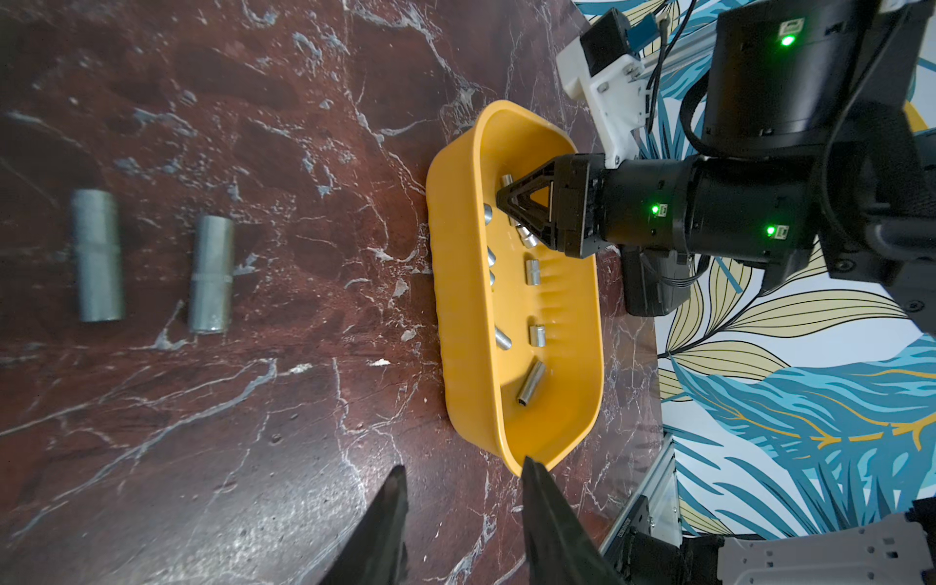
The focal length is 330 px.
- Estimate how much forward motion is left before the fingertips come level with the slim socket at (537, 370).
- 19.8 cm from the fingertips.
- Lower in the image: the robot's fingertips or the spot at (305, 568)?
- The spot at (305, 568) is lower in the image.
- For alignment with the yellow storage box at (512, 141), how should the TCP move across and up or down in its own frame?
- Move 3.7 cm right and 6.9 cm up.
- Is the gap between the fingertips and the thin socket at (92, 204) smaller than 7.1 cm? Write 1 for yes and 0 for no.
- 0
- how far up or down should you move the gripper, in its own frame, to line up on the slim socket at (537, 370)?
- Go 12.8 cm down.
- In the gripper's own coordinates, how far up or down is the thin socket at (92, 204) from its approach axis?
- The gripper should go 6.0 cm up.
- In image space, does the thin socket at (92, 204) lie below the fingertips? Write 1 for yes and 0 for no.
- 0.
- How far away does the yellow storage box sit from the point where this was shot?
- Maybe 26.8 cm.
